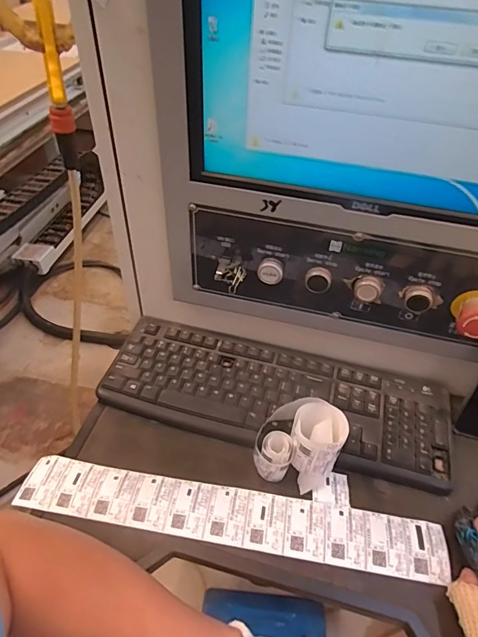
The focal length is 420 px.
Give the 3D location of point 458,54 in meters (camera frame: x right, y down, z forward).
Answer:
(0.167, -0.201, 0.325)

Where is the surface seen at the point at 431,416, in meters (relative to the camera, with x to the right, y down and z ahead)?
(0.240, 0.122, 0.530)

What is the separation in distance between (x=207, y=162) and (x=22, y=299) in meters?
2.115

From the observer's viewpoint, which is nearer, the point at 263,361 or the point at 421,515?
the point at 421,515

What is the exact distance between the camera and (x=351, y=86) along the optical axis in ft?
1.179

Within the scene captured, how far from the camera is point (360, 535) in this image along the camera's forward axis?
443mm

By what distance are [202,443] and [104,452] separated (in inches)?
4.60

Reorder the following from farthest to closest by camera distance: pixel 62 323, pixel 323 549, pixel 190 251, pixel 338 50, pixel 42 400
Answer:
pixel 62 323, pixel 42 400, pixel 190 251, pixel 323 549, pixel 338 50

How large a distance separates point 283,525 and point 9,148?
2.458 metres

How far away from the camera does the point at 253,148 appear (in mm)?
414

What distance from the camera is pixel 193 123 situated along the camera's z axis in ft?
1.340

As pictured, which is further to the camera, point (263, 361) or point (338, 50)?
point (263, 361)

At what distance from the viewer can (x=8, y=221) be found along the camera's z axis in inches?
79.73

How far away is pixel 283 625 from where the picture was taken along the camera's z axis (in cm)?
120.4

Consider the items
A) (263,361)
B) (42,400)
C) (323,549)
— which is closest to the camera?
(323,549)

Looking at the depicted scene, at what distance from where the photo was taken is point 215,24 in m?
0.351

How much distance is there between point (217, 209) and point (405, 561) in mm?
414

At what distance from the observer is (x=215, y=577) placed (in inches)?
53.24

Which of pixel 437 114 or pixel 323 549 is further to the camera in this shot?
pixel 323 549

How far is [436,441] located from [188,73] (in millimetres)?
478

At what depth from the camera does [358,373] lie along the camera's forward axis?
0.572 m

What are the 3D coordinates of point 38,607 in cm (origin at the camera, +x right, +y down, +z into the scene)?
(-16.0, 23.0, 33.5)

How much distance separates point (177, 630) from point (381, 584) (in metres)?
0.201
